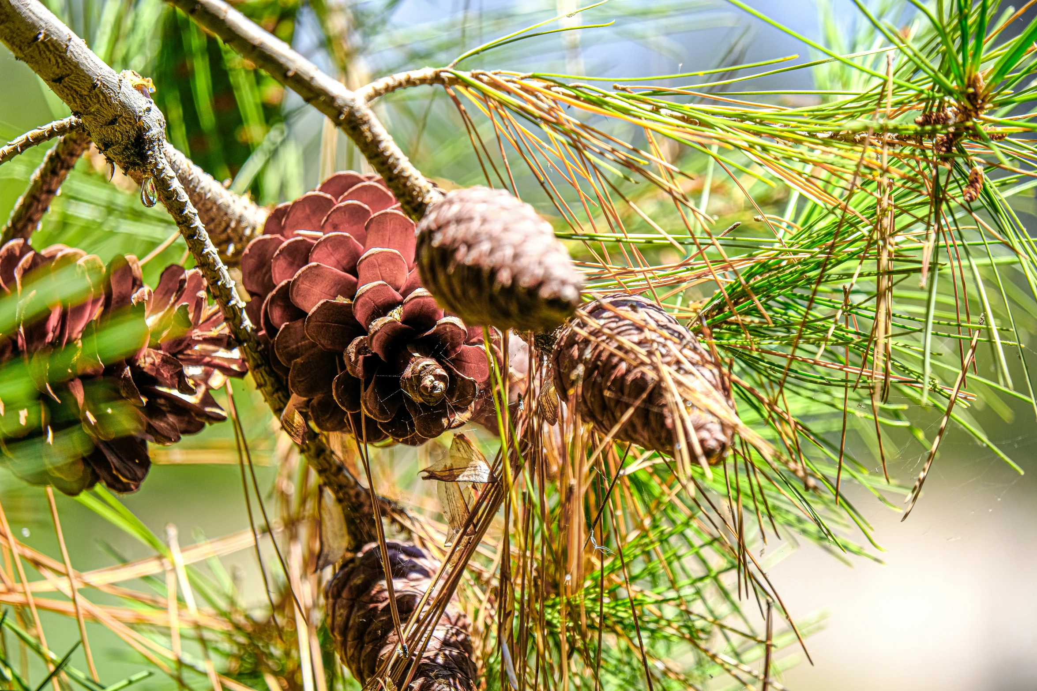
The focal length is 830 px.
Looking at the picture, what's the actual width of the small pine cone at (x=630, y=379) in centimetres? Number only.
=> 3.3
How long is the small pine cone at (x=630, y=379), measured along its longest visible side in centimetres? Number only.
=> 5.0
